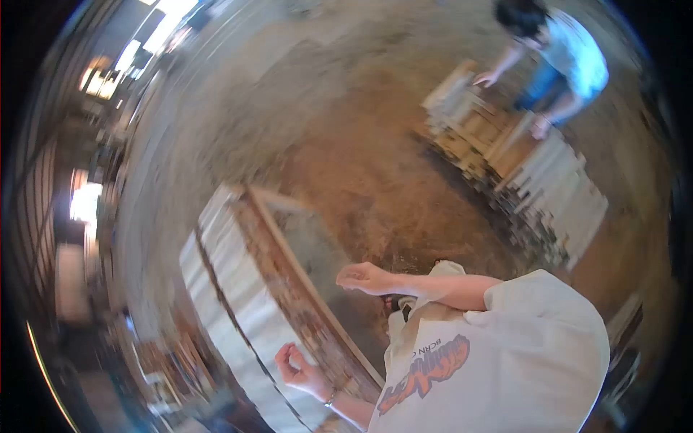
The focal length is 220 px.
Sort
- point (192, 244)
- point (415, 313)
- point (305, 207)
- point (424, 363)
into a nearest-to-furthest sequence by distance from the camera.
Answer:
point (424, 363), point (415, 313), point (192, 244), point (305, 207)

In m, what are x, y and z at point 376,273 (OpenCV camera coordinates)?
(0.066, 0.102, 0.475)

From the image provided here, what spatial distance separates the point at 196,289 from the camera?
863mm

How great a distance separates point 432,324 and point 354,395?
491 millimetres

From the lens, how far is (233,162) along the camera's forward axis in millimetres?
2014

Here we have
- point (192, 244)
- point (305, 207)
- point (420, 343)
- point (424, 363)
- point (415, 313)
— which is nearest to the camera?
point (424, 363)

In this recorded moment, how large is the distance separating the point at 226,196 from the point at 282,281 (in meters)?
0.419

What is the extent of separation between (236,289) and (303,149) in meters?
1.376

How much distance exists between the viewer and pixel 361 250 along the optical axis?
146.4 cm

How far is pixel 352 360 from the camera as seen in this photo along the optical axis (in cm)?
70.2

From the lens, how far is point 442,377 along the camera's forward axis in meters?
0.213

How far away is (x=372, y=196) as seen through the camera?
1493 millimetres

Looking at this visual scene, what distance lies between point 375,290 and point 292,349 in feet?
0.711

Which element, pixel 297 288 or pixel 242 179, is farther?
pixel 242 179

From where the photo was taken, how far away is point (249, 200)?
93.2 centimetres

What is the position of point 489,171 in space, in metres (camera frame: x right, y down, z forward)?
(0.699, -0.268, 0.896)

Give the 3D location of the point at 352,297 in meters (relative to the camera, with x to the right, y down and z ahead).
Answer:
(0.042, 0.482, 1.459)

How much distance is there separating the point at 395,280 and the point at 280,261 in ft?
1.681

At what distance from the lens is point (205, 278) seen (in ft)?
2.758

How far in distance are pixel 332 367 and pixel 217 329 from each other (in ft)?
1.761

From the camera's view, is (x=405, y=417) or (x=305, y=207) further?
(x=305, y=207)

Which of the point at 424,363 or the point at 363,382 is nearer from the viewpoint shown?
the point at 424,363

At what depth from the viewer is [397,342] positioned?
18.42 inches
